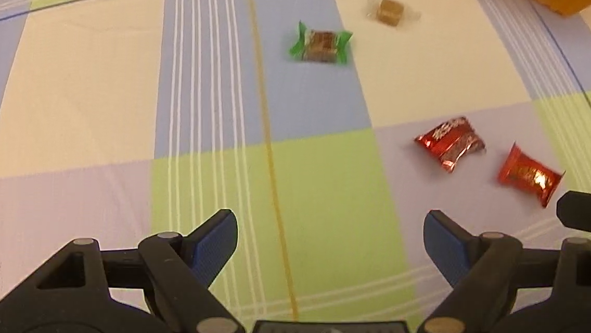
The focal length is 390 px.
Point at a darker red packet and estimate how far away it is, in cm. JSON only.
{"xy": [449, 144], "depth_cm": 25.3}
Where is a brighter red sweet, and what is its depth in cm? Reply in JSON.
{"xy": [529, 176], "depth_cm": 24.5}
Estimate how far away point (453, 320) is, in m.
0.062
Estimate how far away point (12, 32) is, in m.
0.270
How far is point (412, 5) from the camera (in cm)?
33.9
